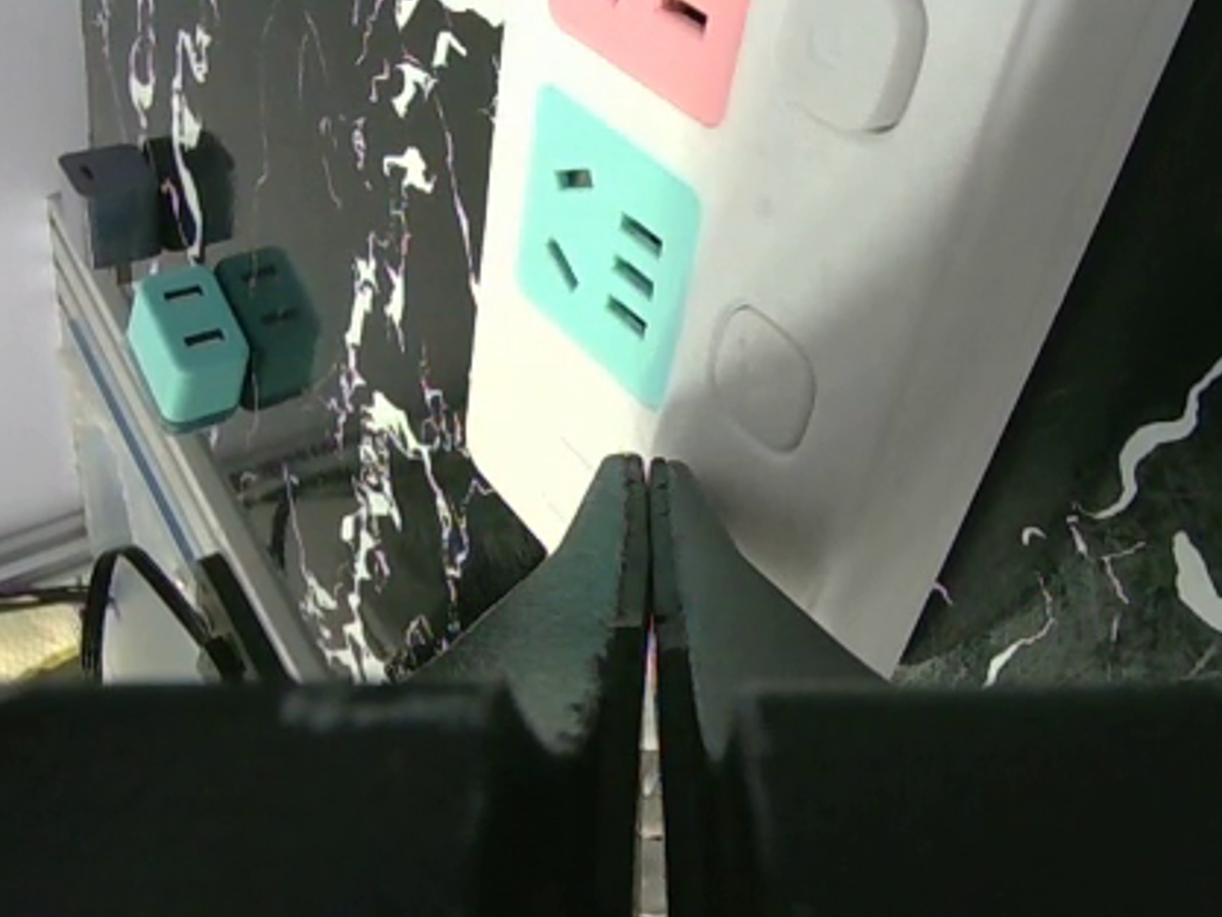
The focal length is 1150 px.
If the teal cube plug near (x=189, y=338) were knocked directly away from the free teal outlet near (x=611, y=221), would it slide toward the left or right edge of the picture? Answer: left
If this image were projected onto a thin screen and watched from in front of the screen, would the teal cube plug appear to the left or right of the free teal outlet? Answer: left
